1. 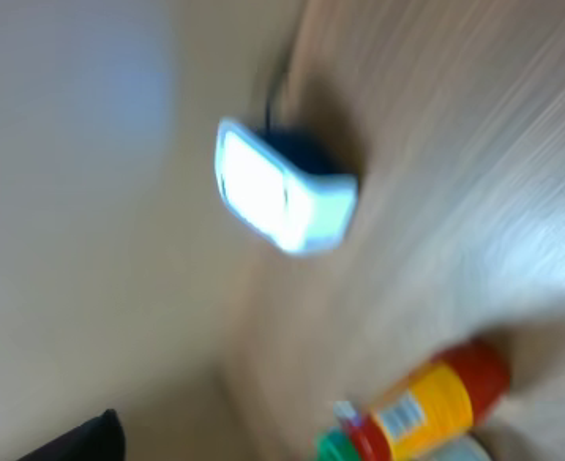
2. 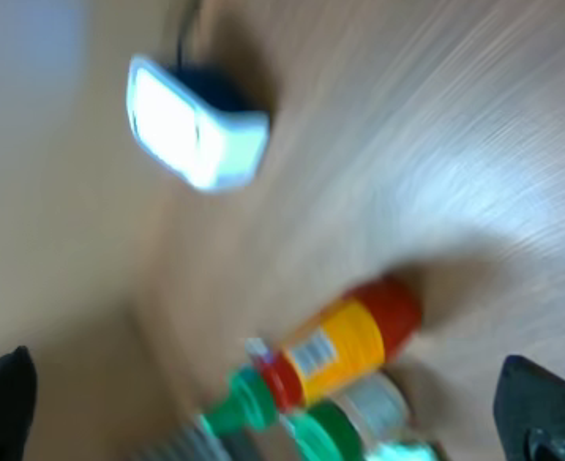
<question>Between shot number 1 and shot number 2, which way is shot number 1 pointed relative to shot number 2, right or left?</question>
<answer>left</answer>
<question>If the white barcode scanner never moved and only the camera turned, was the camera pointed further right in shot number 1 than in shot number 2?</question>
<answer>no</answer>
